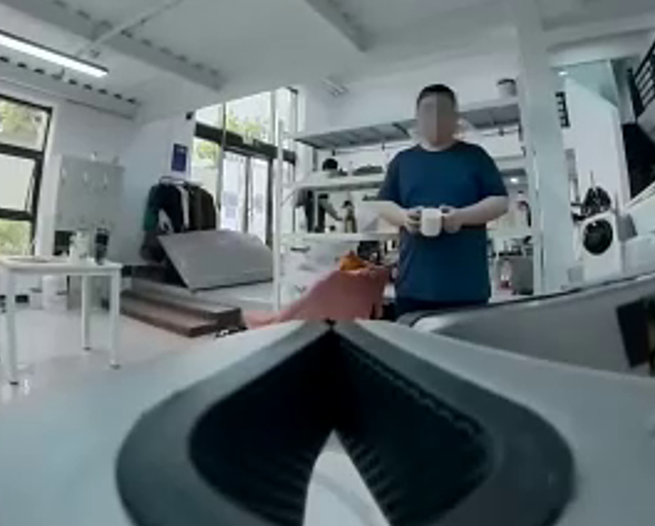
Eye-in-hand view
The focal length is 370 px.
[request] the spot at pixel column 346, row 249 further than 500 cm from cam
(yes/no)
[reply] no
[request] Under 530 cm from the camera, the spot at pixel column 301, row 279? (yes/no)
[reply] yes
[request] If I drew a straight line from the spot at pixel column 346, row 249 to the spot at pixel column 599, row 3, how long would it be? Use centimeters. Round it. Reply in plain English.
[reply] I'd say 282 cm.
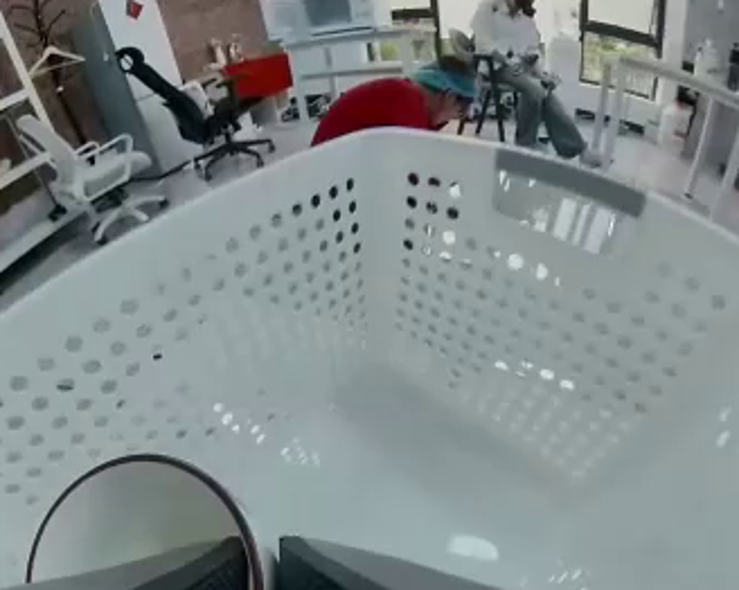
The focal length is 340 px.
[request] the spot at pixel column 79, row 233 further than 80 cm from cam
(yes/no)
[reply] yes
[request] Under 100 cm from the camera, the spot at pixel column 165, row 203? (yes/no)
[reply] no
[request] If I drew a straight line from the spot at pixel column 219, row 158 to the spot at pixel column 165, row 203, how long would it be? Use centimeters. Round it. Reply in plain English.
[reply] I'd say 64 cm.
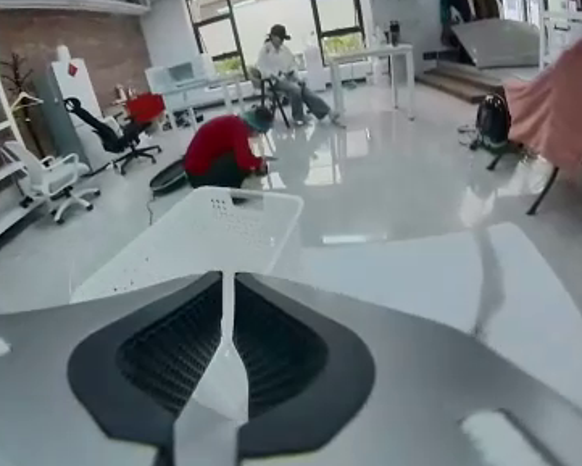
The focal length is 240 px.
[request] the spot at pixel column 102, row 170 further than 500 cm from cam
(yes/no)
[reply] no
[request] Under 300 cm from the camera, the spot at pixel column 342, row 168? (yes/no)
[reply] yes
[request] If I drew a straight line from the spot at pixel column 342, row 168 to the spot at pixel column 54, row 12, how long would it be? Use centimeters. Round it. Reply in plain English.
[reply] I'd say 444 cm.
